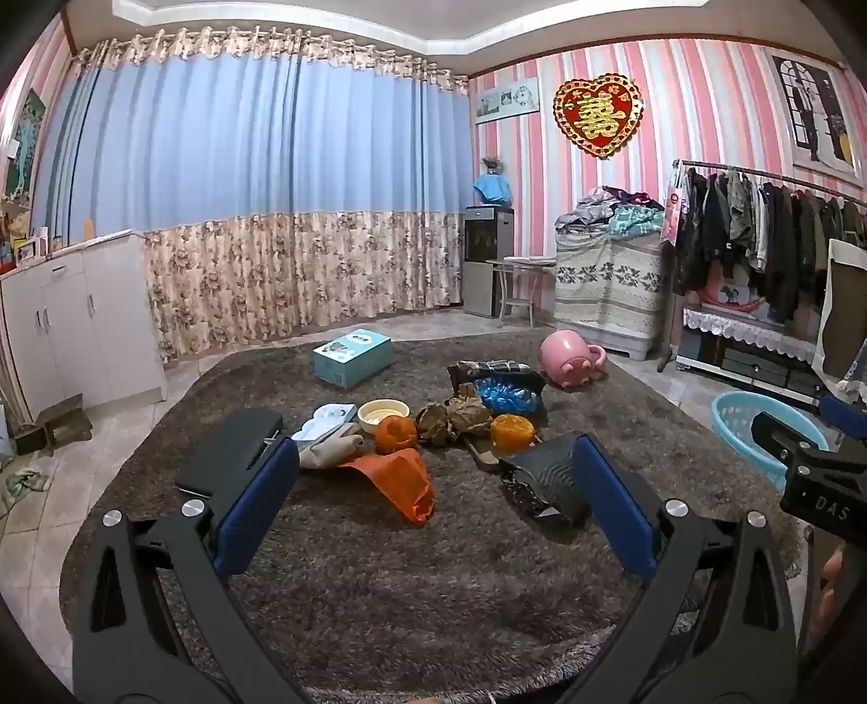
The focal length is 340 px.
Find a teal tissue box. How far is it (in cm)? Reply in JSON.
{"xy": [353, 358], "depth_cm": 47.1}
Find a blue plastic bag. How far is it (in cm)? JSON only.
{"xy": [507, 398], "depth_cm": 36.4}
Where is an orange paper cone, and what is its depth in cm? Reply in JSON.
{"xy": [404, 480], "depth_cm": 25.7}
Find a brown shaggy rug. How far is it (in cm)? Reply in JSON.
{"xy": [380, 569], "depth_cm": 19.9}
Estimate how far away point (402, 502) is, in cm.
24.6
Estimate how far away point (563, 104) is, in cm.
221.0
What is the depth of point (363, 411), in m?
0.394
